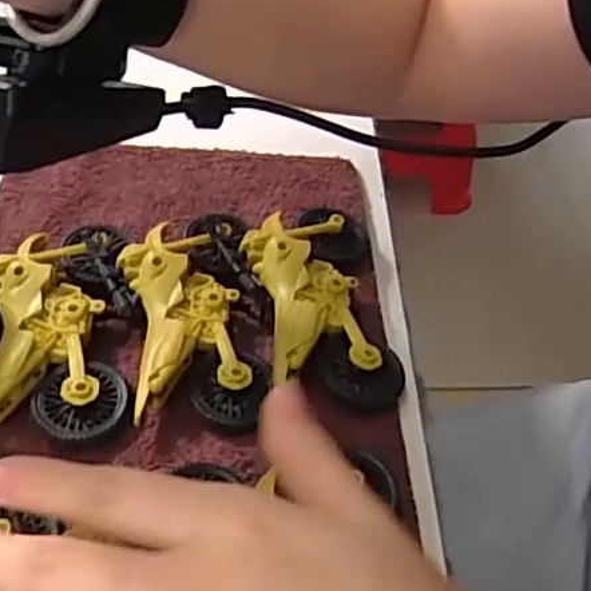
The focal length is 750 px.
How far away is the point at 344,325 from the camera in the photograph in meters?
0.329

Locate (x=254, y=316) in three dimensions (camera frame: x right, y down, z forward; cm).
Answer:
(-1.9, 1.0, 35.1)

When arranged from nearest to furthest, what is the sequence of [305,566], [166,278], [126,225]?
[305,566]
[166,278]
[126,225]

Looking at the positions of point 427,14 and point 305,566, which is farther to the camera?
point 427,14

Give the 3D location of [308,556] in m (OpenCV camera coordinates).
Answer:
(0.003, 0.062, 0.176)

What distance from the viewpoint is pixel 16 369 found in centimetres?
30.0

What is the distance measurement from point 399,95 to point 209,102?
0.092 m

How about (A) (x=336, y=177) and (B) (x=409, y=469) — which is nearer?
(B) (x=409, y=469)

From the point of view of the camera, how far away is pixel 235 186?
41.5cm

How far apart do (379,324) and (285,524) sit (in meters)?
0.176

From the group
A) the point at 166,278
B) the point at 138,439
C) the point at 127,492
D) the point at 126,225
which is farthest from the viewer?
the point at 126,225

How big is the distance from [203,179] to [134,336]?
117 millimetres

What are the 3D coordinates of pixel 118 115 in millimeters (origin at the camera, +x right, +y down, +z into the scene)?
(-63, -64, 268)

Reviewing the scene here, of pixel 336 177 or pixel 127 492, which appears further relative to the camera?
pixel 336 177

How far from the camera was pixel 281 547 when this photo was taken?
0.583 ft

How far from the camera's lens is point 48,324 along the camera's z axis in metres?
0.320

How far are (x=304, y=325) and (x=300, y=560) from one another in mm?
153

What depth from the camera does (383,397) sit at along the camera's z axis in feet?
1.046

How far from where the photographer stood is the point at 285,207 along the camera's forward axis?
40.6 cm

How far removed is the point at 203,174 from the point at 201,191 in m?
0.013

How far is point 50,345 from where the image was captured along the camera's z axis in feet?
1.028

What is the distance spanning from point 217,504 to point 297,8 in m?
0.196

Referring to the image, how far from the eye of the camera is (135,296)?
1.093ft
